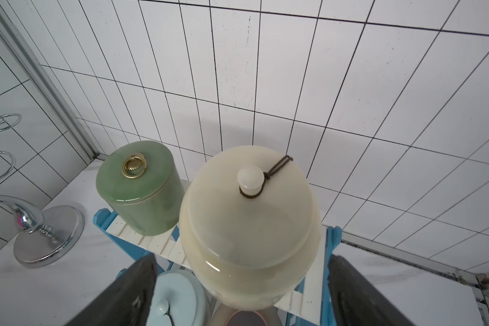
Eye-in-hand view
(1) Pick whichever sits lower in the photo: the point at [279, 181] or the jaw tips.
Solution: the jaw tips
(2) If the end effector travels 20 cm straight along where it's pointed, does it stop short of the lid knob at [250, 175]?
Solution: no
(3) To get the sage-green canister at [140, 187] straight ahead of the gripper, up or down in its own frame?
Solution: down
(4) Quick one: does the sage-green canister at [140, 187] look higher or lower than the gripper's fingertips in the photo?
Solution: higher
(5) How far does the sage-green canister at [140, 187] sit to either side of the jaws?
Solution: left 10.3 cm
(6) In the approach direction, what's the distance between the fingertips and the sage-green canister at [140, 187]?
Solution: 10.3 cm
